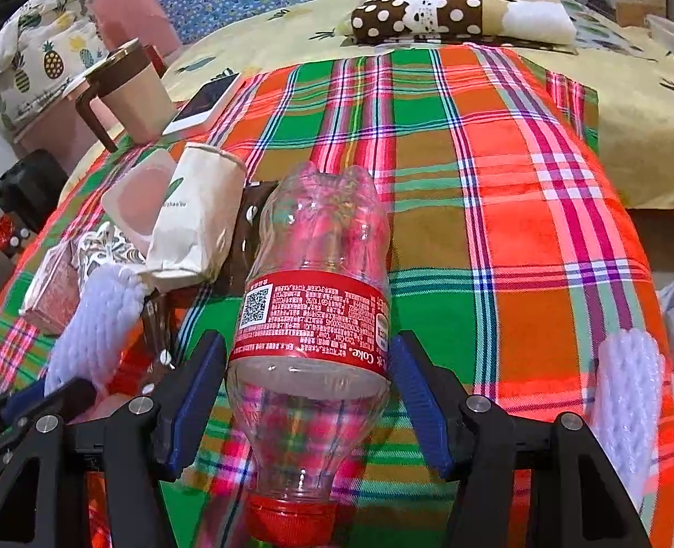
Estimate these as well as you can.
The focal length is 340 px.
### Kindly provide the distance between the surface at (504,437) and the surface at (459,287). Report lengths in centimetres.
Around 9.8 cm.

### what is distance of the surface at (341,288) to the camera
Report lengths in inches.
Somewhere near 4.5 in.

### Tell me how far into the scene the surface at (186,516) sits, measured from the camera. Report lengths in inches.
Its depth is about 4.6 in.

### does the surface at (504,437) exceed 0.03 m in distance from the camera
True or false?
True

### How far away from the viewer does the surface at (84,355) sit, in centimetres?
About 13.6 cm from the camera.

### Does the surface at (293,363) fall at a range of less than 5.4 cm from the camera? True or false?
False

